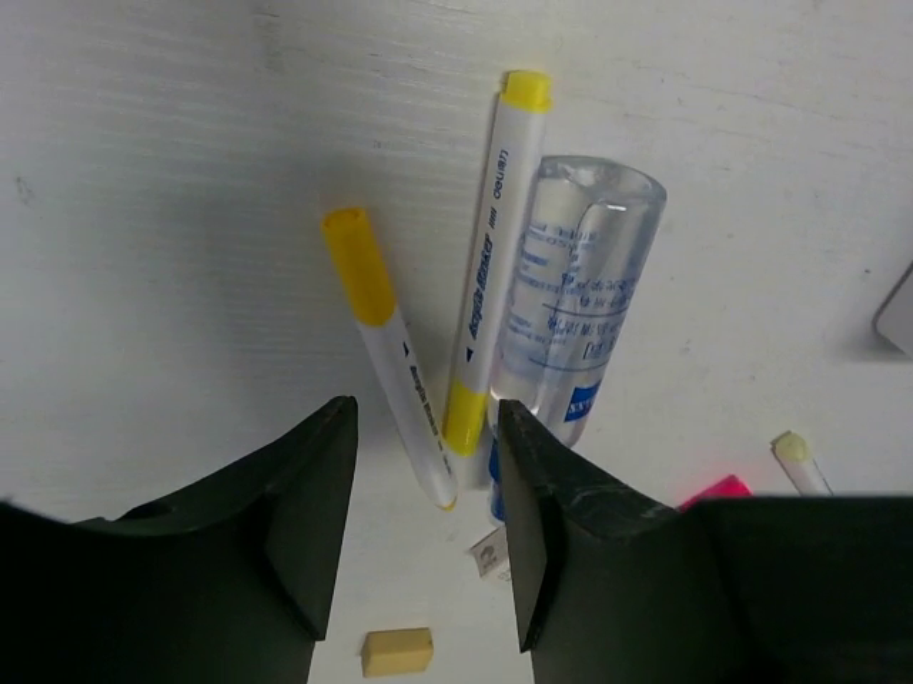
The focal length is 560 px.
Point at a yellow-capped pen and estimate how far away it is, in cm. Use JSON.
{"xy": [357, 257], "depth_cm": 14.7}
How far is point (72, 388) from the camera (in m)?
0.158
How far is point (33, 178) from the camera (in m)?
0.124
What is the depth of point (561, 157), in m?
0.148
